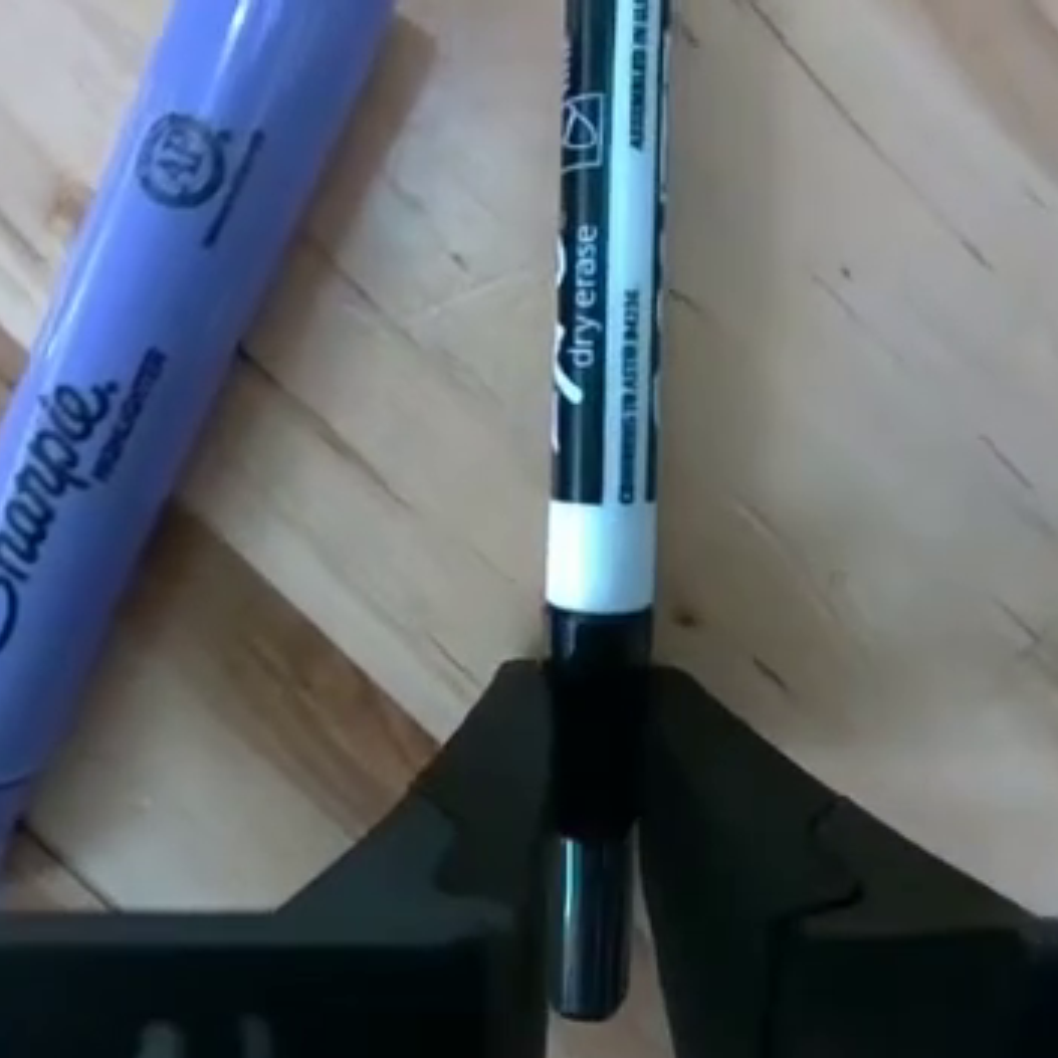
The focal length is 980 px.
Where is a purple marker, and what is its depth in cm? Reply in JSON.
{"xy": [260, 61], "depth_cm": 8.0}
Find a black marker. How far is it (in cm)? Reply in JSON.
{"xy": [604, 336], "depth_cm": 8.3}
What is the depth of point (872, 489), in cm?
9.5
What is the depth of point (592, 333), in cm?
8.3
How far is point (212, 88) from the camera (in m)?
0.080
